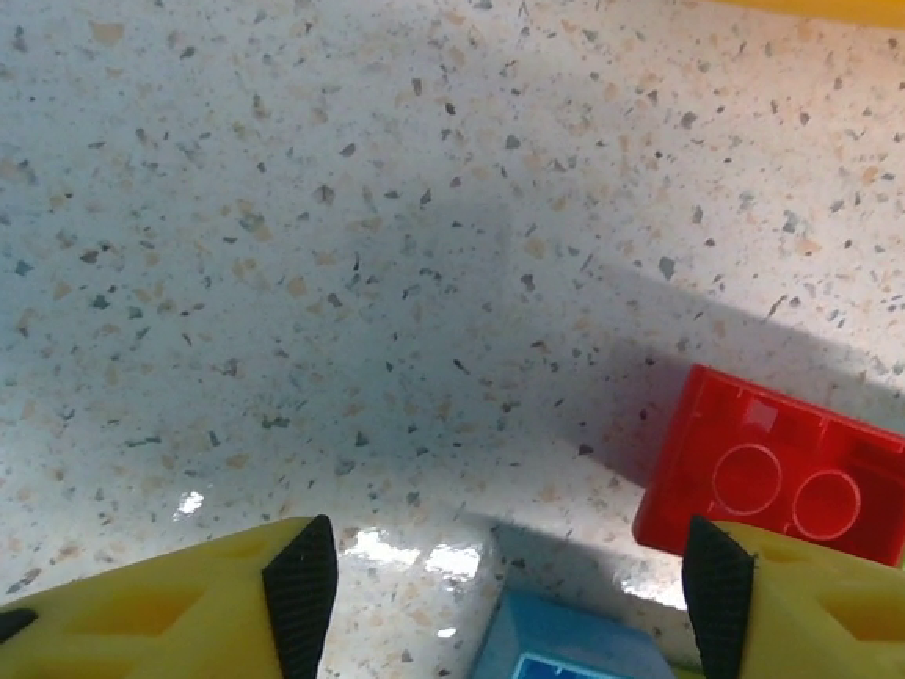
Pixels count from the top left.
Input: A horizontal scan of the image sees the blue brick at column 573, row 665 before the red brick at column 785, row 469. At which edge, left or right, does the scan finish?
Output: Right
Input: Would a line sliding down from the top of the photo reach the red brick at column 785, row 469 before the blue brick at column 573, row 665?
Output: Yes
Input: Should a planner that only sees the left half of the picture be able to grasp the red brick at column 785, row 469?
Output: No
Input: Which of the red brick at column 785, row 469 or the blue brick at column 573, row 665 survives longer if the picture is cropped downward from its top?
Output: The blue brick
